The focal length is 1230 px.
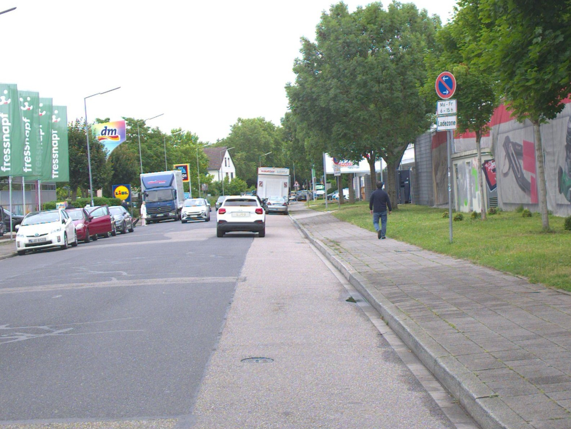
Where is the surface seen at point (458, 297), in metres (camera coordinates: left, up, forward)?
(-2.20, -1.04, 15.70)

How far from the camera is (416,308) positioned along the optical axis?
14.9m

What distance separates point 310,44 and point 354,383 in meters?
52.1

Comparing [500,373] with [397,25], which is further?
[397,25]

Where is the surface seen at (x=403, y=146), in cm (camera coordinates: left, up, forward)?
(-596, 342, 6212)

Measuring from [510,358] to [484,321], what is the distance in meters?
2.81

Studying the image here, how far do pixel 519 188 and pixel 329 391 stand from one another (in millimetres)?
36811

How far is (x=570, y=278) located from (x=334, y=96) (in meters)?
42.4

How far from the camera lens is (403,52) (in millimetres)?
57820

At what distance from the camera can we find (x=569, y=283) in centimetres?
1586

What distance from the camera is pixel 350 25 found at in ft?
196

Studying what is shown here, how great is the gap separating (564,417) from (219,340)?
18.4ft

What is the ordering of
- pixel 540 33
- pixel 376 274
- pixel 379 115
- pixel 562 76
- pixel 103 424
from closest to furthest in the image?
pixel 103 424
pixel 562 76
pixel 540 33
pixel 376 274
pixel 379 115

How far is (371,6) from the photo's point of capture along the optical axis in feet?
199

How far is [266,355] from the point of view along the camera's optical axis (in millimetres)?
11661

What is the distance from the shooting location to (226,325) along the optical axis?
14370 millimetres

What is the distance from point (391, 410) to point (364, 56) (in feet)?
164

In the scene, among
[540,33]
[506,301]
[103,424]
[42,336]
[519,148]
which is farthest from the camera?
[519,148]

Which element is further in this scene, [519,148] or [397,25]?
[397,25]

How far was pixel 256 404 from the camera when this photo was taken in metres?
8.88

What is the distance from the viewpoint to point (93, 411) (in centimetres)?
870

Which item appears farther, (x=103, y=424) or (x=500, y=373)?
(x=500, y=373)

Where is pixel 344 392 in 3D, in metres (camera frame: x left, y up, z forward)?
(-0.46, -1.36, 9.53)
